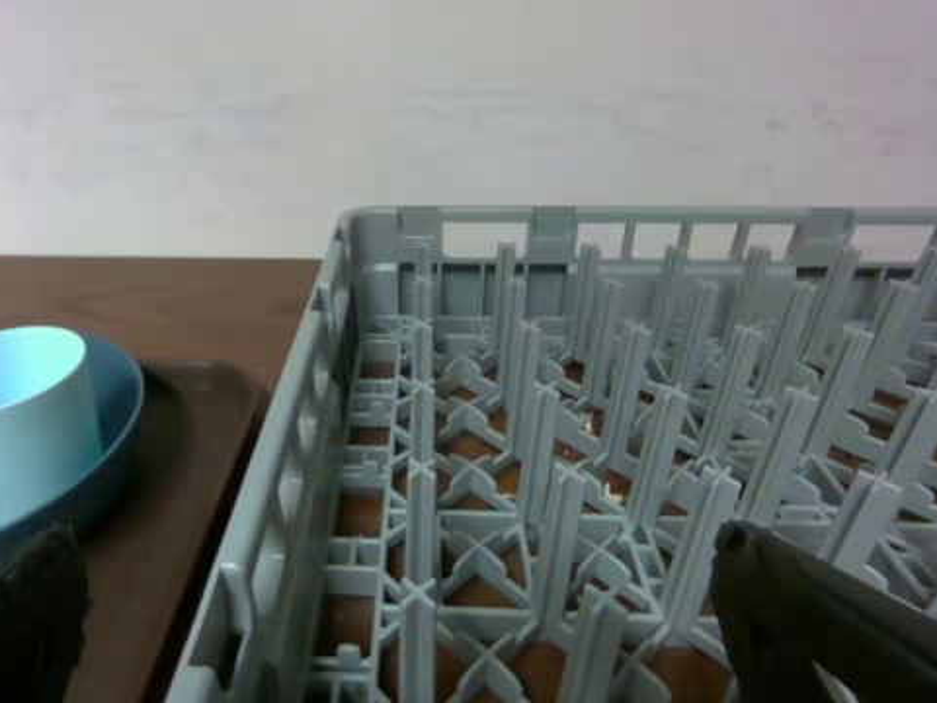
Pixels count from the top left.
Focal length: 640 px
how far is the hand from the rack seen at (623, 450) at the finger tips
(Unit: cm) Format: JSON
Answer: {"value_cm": 29.7}
